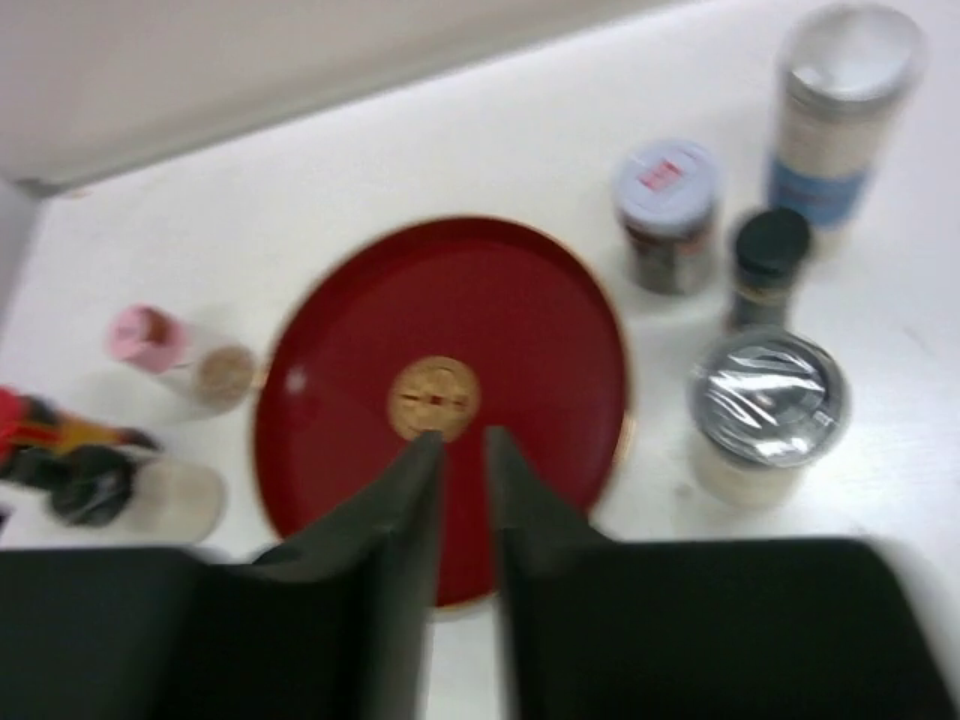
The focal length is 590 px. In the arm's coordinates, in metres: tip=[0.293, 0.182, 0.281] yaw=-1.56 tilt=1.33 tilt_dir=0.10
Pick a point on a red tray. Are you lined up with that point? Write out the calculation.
Red tray: pixel (461, 326)
Going straight down, the gripper lands at: (618, 560)
Offset right in the image ≈ -0.101 m
Offset up in the image ≈ 0.182 m
Image right, in the arm's axes = (cos(yaw), sin(yaw)) = (cos(-1.56), sin(-1.56)) = (0.011, -1.000)
Image up, in the arm's axes = (-sin(yaw), cos(yaw)) = (1.000, 0.011)
Move = offset right * image right + offset up * image up = -0.101 * (0.011, -1.000) + 0.182 * (1.000, 0.011) = (0.181, 0.103) m
Target = tip + move = (0.293, 0.182) + (0.181, 0.103) = (0.474, 0.285) m
Length of the move = sqrt(0.181^2 + 0.103^2) = 0.208 m
Lined up (within 0.02 m)? 0.208 >= 0.02, so no
